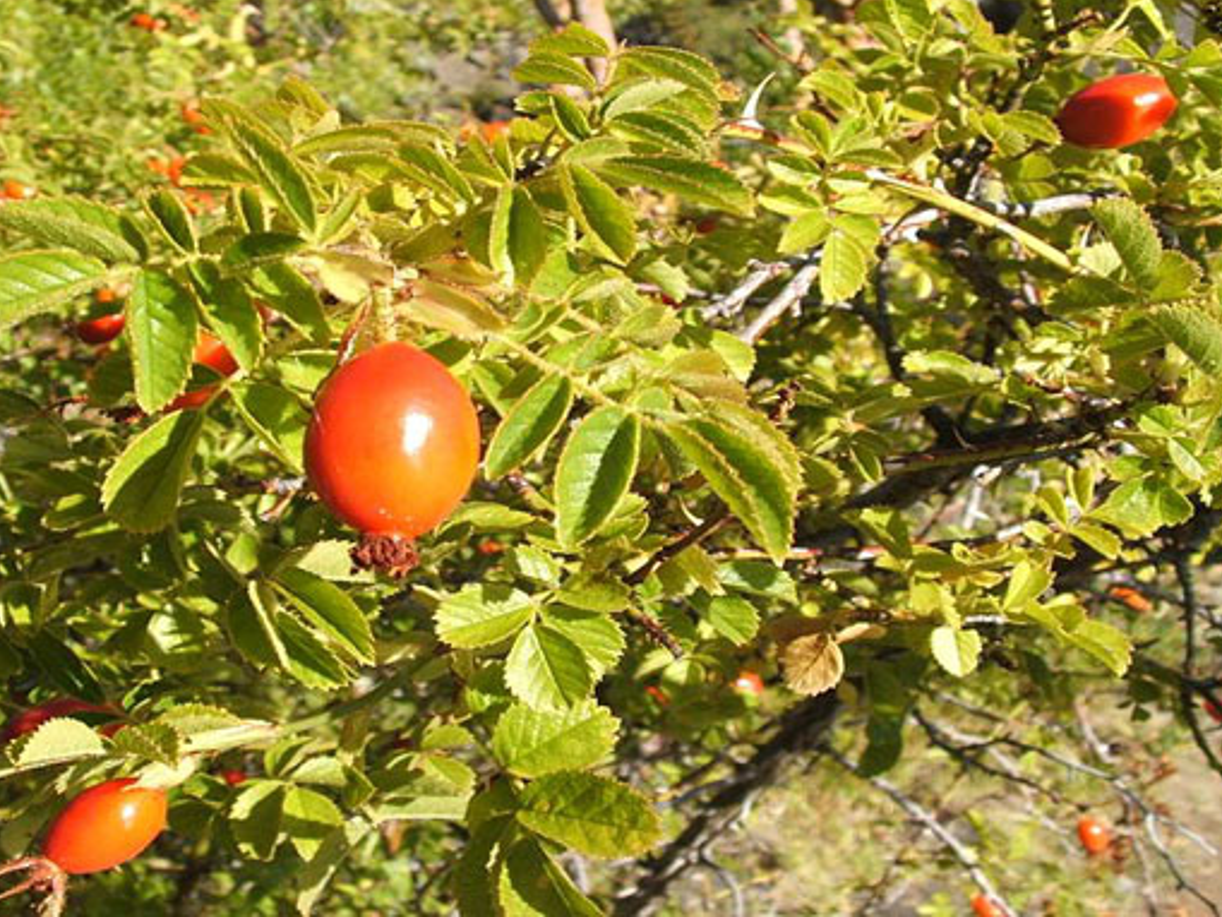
* **depth diff point column 1155, row 279 - the large red fruit at column 392, row 450 (mm):** 50
* **lens-to-green leaf at column 20, row 289 distance (mm):** 157
* **direct distance the large red fruit at column 392, row 450–point column 361, row 462 (mm):** 4
